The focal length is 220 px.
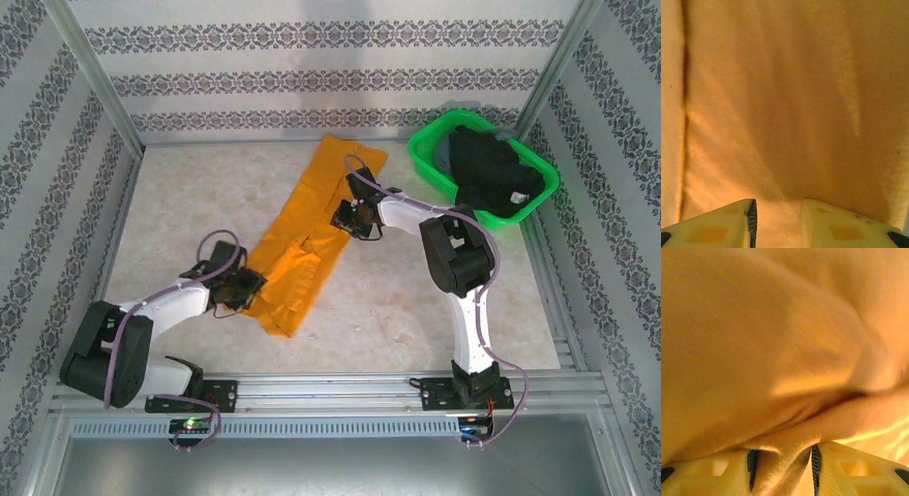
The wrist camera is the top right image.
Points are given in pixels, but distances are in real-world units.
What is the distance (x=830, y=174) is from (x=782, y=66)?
42mm

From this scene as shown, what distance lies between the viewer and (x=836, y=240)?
0.06 m

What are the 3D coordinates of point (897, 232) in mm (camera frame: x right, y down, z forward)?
(33, 32, 63)

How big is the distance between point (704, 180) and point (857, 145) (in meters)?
0.08

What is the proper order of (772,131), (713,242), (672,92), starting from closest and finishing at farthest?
(713,242) < (772,131) < (672,92)

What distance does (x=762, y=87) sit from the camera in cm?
8.3

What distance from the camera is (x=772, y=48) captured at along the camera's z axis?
0.08m

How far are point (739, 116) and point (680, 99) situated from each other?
0.04m

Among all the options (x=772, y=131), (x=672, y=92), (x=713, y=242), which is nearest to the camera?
(x=713, y=242)

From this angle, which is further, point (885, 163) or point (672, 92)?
point (672, 92)

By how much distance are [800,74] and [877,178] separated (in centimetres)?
4.4

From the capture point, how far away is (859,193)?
3.00 inches

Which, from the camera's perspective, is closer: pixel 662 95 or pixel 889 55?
pixel 889 55

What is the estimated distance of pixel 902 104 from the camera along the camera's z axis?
6.7 centimetres

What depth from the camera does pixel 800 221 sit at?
3.57 inches

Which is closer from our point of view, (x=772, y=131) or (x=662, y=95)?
(x=772, y=131)

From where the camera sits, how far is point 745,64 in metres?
0.09

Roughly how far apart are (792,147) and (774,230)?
0.04m

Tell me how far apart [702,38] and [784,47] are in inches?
1.61

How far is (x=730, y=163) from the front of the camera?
0.330 feet

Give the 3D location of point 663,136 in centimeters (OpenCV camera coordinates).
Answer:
(-7.0, 0.7, 12.2)

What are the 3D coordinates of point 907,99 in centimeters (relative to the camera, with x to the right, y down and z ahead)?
(3.6, -0.7, 6.6)

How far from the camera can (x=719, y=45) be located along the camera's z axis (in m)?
0.09
